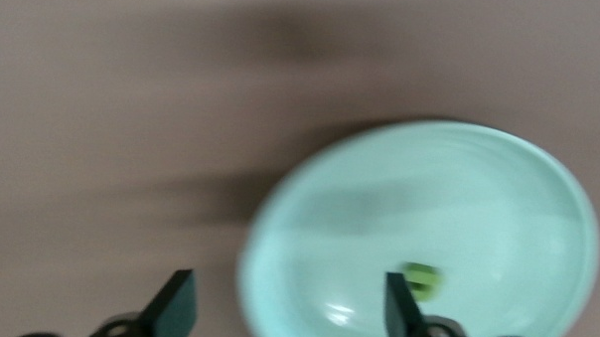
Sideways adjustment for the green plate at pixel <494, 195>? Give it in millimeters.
Right 111 millimeters.
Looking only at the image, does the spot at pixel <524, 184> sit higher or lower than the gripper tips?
Higher.
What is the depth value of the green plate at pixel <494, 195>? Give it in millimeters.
Approximately 217 millimeters.
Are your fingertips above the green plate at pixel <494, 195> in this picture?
No.
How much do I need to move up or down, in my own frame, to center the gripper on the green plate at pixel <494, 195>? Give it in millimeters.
Up 25 millimeters.
